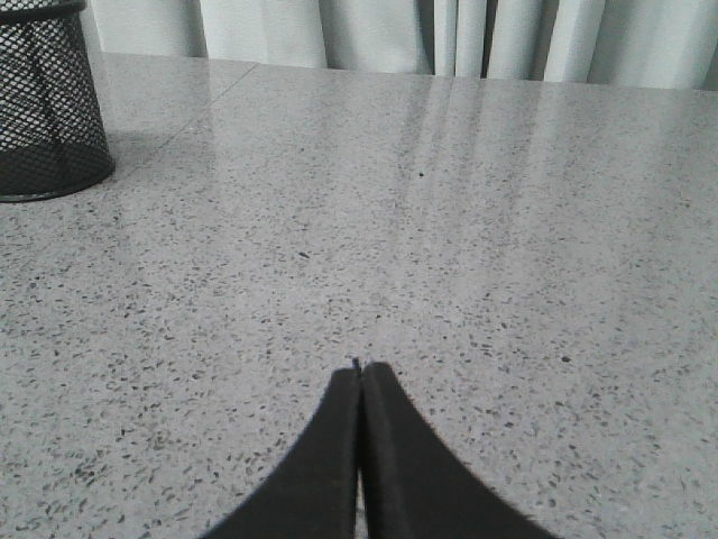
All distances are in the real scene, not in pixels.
How far is point [108, 210] away from point [125, 473]?
177 mm
If I'm looking through this camera, how far away is point [531, 243]?
288 mm
Which one is deeper in the image, point [314, 160] or point [470, 28]?
point [470, 28]
